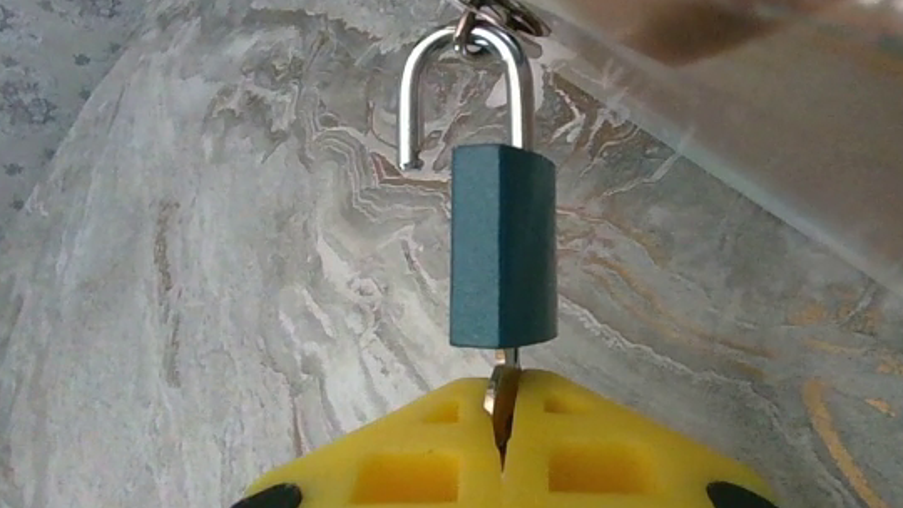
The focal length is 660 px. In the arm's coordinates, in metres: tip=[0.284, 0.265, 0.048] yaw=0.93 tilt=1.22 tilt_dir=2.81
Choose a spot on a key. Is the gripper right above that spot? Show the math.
Key: at (495, 405)
Where the gripper would land: (624, 454)
Offset right in the image ≈ 0.007 m, ignoring height (the point only appears left of the landing spot because of the viewpoint)
Offset up in the image ≈ -0.003 m
Image right, in the arm's axes = (cos(yaw), sin(yaw)) = (cos(0.93), sin(0.93)) = (0.598, 0.802)
Image up, in the arm's axes = (-sin(yaw), cos(yaw)) = (-0.802, 0.598)
Move = offset right × image right + offset up × image up = 0.007 × (0.598, 0.802) + (-0.003) × (-0.802, 0.598) = (0.007, 0.004) m
New position = tip + move = (0.284, 0.265) + (0.007, 0.004) = (0.291, 0.269) m
Length of the move = √(0.007² + 0.004²) = 0.008 m
Lined up (within 0.02 m)? 0.008 < 0.02, so yes
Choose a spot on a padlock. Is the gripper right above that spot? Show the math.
Padlock: at (502, 243)
Where the gripper would land: (624, 454)
Offset right in the image ≈ 0.017 m, ignoring height (the point only appears left of the landing spot because of the viewpoint)
Offset up in the image ≈ 0.012 m
Image right, in the arm's axes = (cos(yaw), sin(yaw)) = (cos(0.93), sin(0.93)) = (0.598, 0.802)
Image up, in the arm's axes = (-sin(yaw), cos(yaw)) = (-0.802, 0.598)
Move = offset right × image right + offset up × image up = 0.017 × (0.598, 0.802) + 0.012 × (-0.802, 0.598) = (0.001, 0.021) m
New position = tip + move = (0.284, 0.265) + (0.001, 0.021) = (0.285, 0.286) m
Length of the move = √(0.001² + 0.021²) = 0.021 m
Lined up (within 0.02 m)? 0.021 ≥ 0.02, so no
